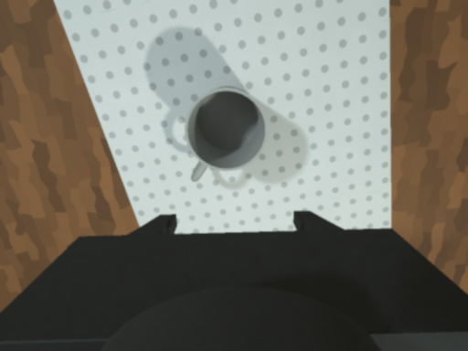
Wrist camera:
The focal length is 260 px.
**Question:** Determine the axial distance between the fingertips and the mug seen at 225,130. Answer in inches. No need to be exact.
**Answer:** Approx. 9 inches.

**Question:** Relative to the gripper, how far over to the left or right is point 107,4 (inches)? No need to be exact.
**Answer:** 6 inches left to line up with point 107,4.

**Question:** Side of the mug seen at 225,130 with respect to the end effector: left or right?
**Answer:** I'm going with left.

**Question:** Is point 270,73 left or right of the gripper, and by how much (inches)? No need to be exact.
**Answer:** That's 2 inches right.

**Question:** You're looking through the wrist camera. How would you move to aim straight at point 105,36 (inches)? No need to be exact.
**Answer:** That's 6 inches left and 5 inches up.

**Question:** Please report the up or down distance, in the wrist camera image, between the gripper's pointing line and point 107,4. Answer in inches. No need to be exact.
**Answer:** Should be 7 inches up.

